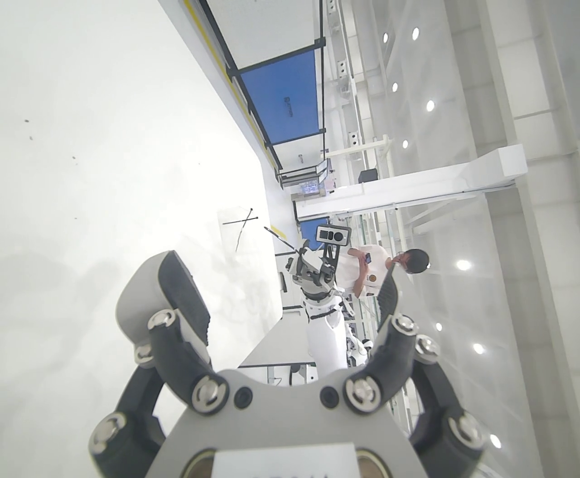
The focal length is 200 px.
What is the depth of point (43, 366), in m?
0.125
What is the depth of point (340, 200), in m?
3.624
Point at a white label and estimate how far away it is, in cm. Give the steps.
Pixel: (319, 460)
Opposite edges: (214, 460), (356, 460)
Span in pixels = 356 − 214 = 142 px
Real span ≈ 3.4 cm
Depth = focal length × real span / span in pixels = 200 × 3.4 / 142 = 4.8 cm
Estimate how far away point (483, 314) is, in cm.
316.2
